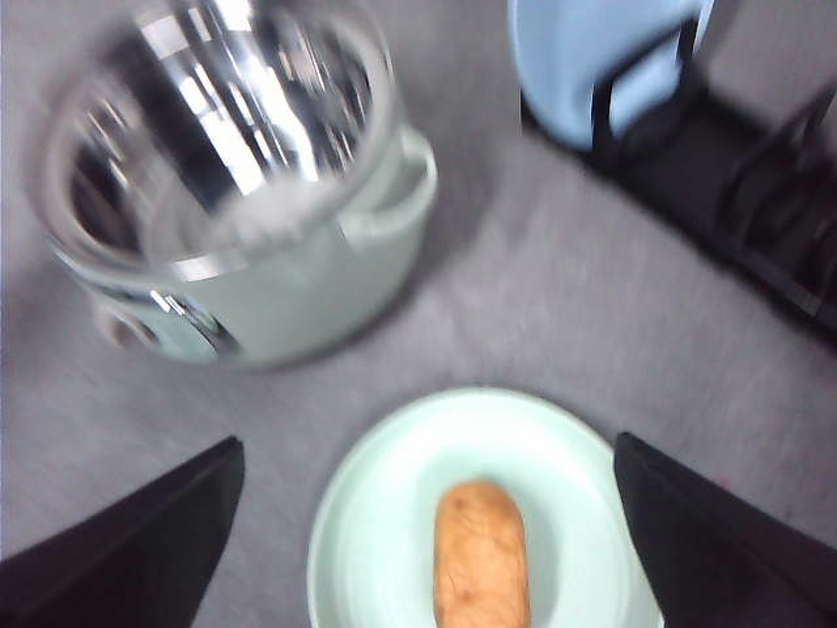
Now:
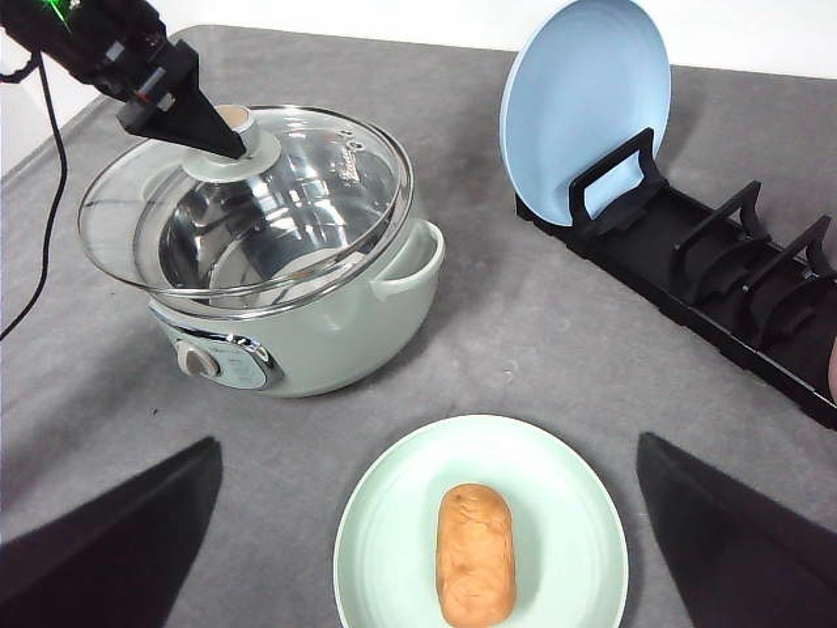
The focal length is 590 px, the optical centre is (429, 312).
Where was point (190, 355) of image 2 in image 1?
[118, 324]
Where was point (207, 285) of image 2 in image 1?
[135, 232]
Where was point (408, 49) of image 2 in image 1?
out of view
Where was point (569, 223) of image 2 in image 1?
[589, 138]
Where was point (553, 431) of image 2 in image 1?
[571, 408]
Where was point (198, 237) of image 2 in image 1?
[118, 168]
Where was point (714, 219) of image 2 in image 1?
[779, 140]
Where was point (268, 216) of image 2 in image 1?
[210, 134]
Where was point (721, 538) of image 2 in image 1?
on the gripper
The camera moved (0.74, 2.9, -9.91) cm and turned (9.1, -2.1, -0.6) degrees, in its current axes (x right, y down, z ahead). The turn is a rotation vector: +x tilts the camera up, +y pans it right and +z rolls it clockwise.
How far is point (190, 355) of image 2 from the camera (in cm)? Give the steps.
Same point in image 1: (118, 324)
Lens distortion: small
Without the rotation = (118, 324) rotated by (-9.1, 2.1, 0.6) degrees = (140, 415)
Shift in y = 415 - 355 = 60 px
Pixels from centre = 415 - 312 = 103 px
Depth = (focal length * move down - pixels from centre * move ahead) / shift = (590 * 2.9 - 103 * (-9.91)) / 60 = (1711 - (-1020.73)) / 60 = 2731.73 / 60 = 45.5 cm
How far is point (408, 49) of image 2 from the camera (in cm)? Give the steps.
Same point in image 1: out of view, so can't triangulate
Depth ~ 85.6 cm
